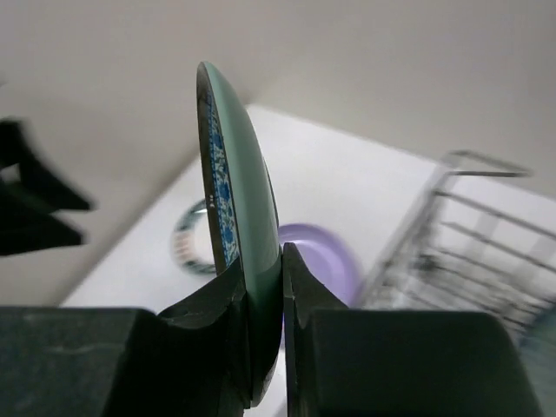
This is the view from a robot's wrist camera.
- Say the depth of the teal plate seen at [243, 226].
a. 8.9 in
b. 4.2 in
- b
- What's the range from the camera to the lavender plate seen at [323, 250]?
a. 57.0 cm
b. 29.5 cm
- a
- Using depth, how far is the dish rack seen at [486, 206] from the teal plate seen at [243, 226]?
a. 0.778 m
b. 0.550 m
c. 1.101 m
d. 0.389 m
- b
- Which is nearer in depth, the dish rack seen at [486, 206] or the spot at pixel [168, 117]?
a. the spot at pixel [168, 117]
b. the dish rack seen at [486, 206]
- b
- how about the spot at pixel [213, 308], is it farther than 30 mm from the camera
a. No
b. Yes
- b
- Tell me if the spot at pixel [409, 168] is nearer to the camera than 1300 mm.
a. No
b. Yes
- b
